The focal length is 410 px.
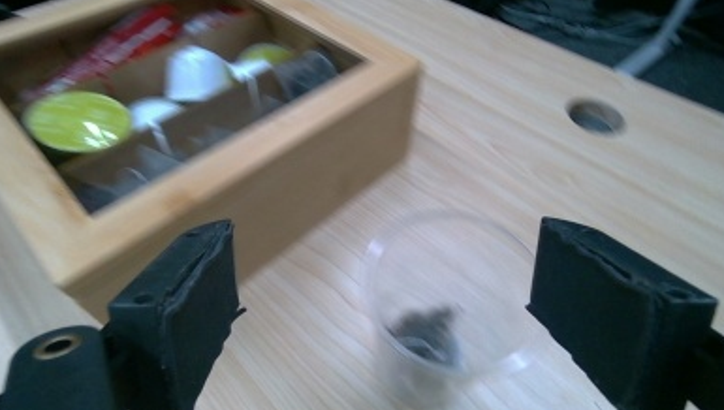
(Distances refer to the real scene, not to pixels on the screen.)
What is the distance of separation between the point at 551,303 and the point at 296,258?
196 millimetres

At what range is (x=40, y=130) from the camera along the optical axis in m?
0.227

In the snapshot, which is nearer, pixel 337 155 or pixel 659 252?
pixel 337 155

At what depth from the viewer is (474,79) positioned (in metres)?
0.403

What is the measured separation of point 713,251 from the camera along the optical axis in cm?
28.5

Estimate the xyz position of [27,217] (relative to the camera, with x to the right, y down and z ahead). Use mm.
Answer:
(-148, 5, 174)

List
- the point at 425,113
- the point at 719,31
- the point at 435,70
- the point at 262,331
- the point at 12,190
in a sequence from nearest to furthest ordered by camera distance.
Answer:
the point at 12,190
the point at 262,331
the point at 425,113
the point at 435,70
the point at 719,31

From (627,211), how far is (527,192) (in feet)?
0.236

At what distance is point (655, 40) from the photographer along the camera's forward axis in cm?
162.5

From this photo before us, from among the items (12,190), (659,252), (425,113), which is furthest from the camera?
(425,113)

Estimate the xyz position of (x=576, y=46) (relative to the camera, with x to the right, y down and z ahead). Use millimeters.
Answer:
(859, -638, 1671)

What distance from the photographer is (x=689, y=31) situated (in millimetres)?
1720

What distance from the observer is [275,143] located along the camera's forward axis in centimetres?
21.1

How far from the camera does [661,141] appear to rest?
356 mm

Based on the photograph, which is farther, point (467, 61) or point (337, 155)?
point (467, 61)

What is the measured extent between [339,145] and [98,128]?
5.70 inches

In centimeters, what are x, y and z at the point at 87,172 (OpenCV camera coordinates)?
(-14.9, -1.8, 21.6)

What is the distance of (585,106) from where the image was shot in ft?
1.286

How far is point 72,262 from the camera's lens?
161mm

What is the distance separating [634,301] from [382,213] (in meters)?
0.229

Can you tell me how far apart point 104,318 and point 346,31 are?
0.770 feet

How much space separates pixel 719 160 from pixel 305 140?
346mm

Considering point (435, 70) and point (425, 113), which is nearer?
point (425, 113)
